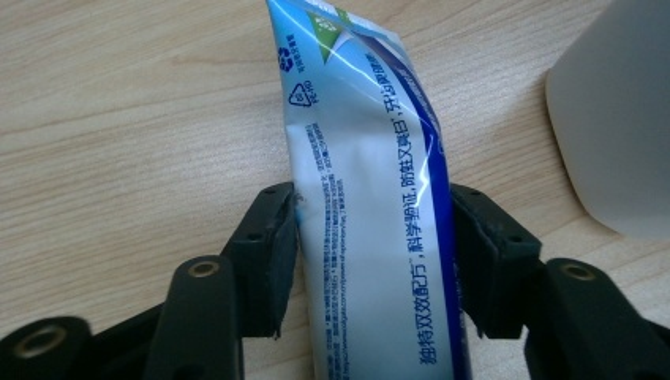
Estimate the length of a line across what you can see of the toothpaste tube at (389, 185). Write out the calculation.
Physical size ≈ 3.6 cm
Opposite edges: (297, 198), (446, 178)
Size in pixels = √((446 − 297)² + (198 − 178)²) = 150 px
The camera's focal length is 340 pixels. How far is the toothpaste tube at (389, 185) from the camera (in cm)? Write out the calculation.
Distance = focal length × physical size / size in pixels = 340 × 3.6 / 150 = 8.2 cm
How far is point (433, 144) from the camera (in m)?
0.080
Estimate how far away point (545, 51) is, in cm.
12.6
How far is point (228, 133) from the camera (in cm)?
12.7
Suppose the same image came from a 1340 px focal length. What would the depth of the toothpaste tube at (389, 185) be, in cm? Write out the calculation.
Distance = focal length × physical size / size in pixels = 1340 × 3.6 / 150 = 32.2 cm
